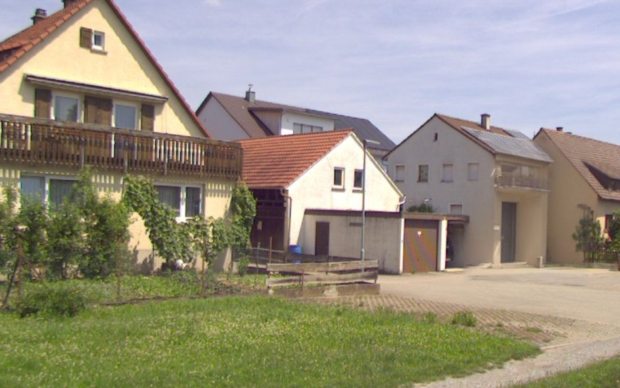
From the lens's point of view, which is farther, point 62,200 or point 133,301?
point 62,200

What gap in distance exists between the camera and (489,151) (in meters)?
41.8

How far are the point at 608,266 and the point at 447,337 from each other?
30196 millimetres

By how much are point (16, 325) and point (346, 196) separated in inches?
927

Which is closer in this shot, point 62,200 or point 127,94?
point 62,200

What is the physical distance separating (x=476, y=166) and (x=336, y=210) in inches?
645

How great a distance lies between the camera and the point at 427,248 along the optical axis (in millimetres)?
28186

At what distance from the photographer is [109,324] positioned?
35.0 ft

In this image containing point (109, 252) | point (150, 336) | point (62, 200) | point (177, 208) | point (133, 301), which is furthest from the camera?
point (177, 208)

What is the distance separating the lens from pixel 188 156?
2479 cm

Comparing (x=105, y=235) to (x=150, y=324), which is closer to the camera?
(x=150, y=324)

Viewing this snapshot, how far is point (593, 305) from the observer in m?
16.4

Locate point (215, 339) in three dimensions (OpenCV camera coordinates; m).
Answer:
(-1.37, 2.04, 9.35)

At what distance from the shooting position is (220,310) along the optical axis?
41.2 ft

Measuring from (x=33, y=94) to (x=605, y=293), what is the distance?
19.2m

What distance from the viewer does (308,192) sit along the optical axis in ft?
103

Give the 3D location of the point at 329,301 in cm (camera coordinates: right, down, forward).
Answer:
(50, 255, 1585)

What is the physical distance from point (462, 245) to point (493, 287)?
10.0m

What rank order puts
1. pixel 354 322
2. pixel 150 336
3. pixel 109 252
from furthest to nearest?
1. pixel 109 252
2. pixel 354 322
3. pixel 150 336

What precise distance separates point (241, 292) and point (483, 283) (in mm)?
11209

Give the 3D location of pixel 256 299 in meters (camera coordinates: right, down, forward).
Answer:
(-1.14, 2.17, 13.78)

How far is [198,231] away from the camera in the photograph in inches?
854

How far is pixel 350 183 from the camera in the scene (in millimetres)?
33208
